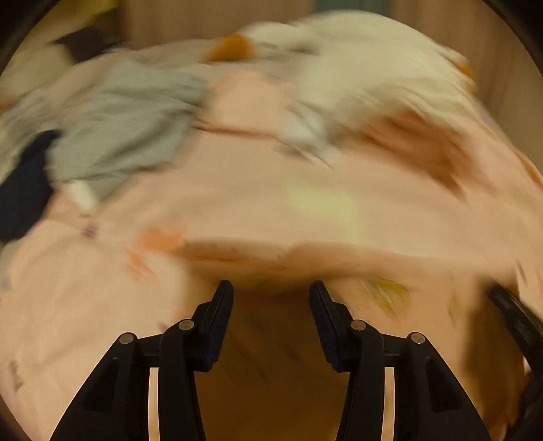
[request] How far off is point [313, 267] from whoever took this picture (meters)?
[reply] 0.149 m.
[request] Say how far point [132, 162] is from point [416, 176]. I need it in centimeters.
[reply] 35.0 cm.
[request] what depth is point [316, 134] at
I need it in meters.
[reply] 0.210 m.
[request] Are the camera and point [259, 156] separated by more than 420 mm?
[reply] Nope.
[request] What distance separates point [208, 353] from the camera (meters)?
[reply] 0.069 m.
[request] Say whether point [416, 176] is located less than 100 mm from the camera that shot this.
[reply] Nope.
